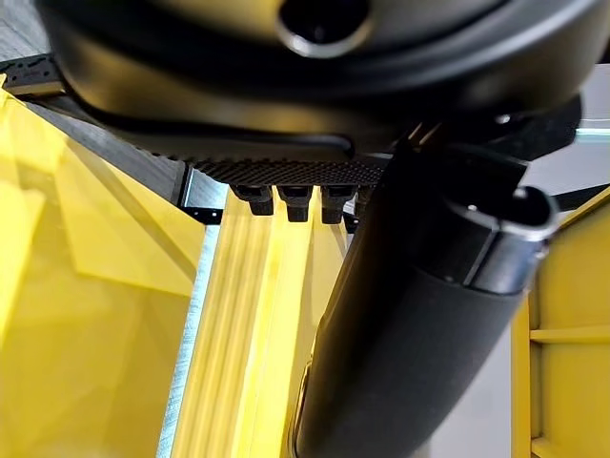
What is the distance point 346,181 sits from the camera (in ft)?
0.311

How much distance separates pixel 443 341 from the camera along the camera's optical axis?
6.0cm

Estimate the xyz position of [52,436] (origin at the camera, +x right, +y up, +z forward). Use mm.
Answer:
(-372, -274, 396)

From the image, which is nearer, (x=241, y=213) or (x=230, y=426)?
(x=230, y=426)

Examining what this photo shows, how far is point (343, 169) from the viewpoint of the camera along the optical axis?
0.271ft

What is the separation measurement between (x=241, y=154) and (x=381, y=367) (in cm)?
5.8

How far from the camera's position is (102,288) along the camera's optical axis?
474mm

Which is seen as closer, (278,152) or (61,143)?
(278,152)

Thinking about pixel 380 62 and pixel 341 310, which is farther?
pixel 341 310

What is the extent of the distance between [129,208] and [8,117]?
0.205m

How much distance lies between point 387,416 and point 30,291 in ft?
1.622

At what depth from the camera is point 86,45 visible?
0.151 feet

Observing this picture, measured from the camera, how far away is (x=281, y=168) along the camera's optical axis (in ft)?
0.272

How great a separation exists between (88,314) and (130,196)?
0.210m

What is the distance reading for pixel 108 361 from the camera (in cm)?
48.5

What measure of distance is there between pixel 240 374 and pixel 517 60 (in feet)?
0.733

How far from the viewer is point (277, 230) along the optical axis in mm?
238

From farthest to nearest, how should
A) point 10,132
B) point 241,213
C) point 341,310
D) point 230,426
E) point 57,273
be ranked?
point 57,273
point 10,132
point 241,213
point 230,426
point 341,310

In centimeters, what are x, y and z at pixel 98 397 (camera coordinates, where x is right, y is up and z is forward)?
(-35.9, -25.5, 46.9)

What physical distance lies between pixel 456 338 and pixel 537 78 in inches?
1.94

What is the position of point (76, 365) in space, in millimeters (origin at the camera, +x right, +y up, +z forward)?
(-362, -187, 431)

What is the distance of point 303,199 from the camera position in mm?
165

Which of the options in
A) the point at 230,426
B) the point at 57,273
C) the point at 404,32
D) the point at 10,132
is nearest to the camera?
the point at 404,32
